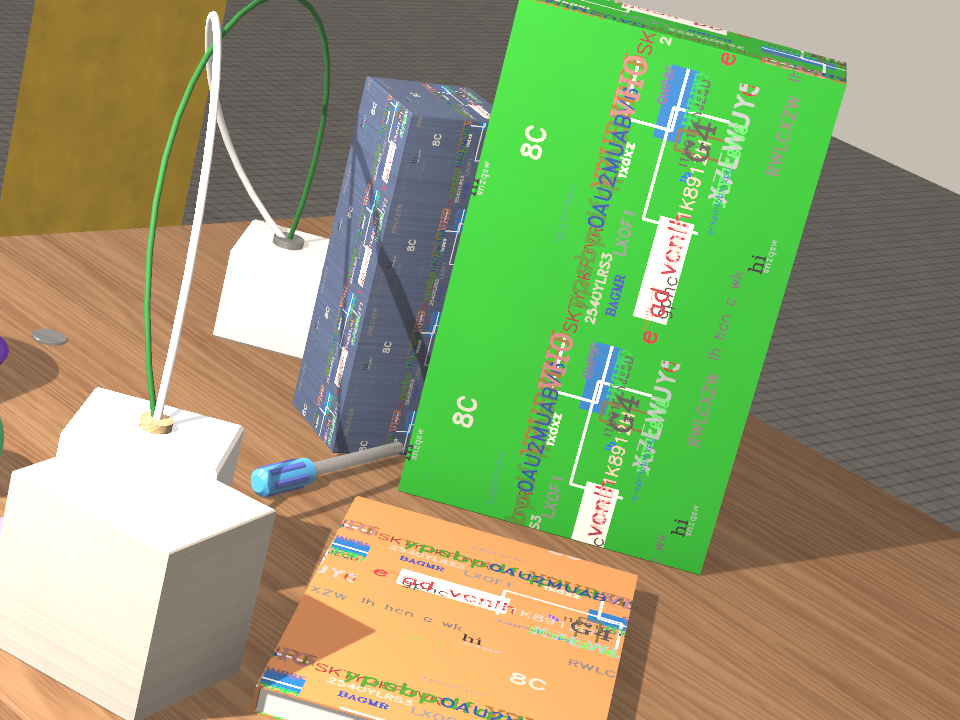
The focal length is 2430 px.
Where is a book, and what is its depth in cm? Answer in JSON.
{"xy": [446, 628], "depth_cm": 126.9}
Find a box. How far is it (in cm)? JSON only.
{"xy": [620, 275], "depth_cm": 139.2}
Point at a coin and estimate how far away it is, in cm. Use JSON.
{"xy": [49, 337], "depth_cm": 154.3}
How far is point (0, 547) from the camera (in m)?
1.159
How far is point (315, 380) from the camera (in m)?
1.511
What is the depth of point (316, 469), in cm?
143.0
